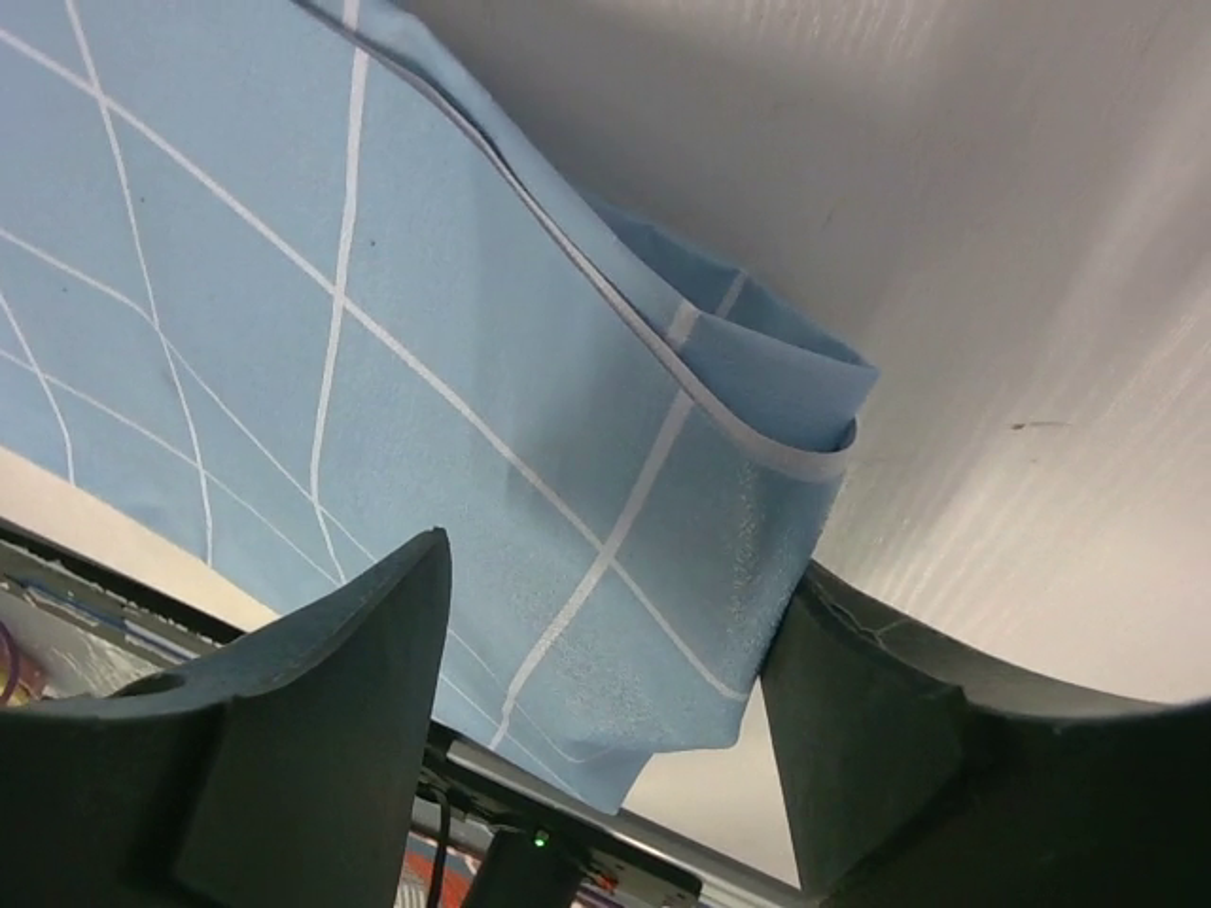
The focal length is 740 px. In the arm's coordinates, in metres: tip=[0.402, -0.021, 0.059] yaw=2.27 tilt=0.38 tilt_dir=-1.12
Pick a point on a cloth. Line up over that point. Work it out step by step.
Cloth: at (316, 322)
Going straight down, the gripper lands at: (598, 535)
Error right in the picture ≈ -0.088 m
Error up in the picture ≈ 0.009 m
Picture right, in the arm's axes = (cos(yaw), sin(yaw)) = (cos(2.27), sin(2.27)) = (-0.644, 0.765)
Picture up, in the arm's axes = (-sin(yaw), cos(yaw)) = (-0.765, -0.644)
Move = error right × picture right + error up × picture up = -0.088 × (-0.644, 0.765) + 0.009 × (-0.765, -0.644) = (0.050, -0.073) m
Target = tip + move = (0.402, -0.021) + (0.050, -0.073) = (0.452, -0.094) m
Distance to move = √(0.050² + (-0.073)²) = 0.088 m
Lined up before moving (within 0.02 m)? 0.088 ≥ 0.02, so no
